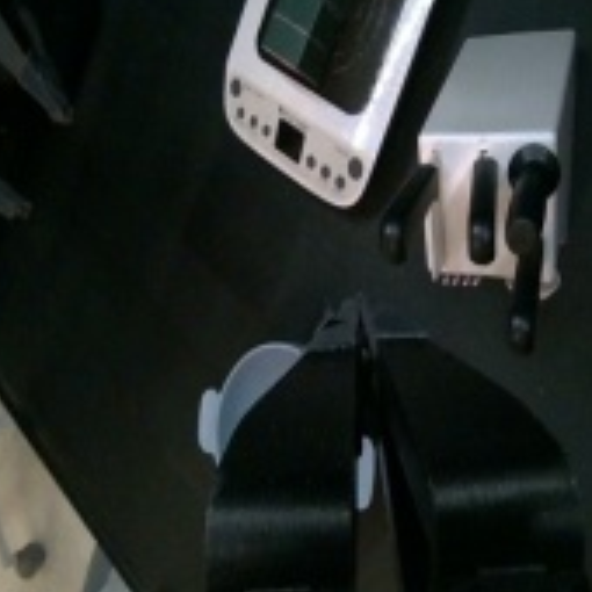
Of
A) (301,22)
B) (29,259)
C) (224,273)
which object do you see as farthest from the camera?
(29,259)

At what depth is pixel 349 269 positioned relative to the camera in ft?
1.411

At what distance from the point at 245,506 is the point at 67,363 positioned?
556 millimetres

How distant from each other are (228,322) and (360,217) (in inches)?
5.48

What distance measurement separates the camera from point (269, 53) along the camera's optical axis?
0.438m

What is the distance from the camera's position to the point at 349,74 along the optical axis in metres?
0.407

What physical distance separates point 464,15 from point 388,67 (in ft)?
0.212

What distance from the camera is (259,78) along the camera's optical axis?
0.441 meters

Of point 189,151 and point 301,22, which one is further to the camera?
point 189,151

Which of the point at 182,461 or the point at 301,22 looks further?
the point at 182,461

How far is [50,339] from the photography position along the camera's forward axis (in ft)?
1.951

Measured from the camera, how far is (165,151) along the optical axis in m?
0.525

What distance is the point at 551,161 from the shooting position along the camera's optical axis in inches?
9.49

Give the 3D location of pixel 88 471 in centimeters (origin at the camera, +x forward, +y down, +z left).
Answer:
(56.2, 13.0, 20.4)

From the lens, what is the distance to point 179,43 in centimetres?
52.1

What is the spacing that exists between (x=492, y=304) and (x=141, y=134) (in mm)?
355

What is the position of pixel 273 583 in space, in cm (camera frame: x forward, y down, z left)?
(7.3, 2.8, 0.3)

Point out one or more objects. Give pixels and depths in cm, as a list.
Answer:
- cleaver [485,214]: 21.9 cm
- white scale [343,8]: 39.9 cm
- white knife block [499,148]: 25.7 cm
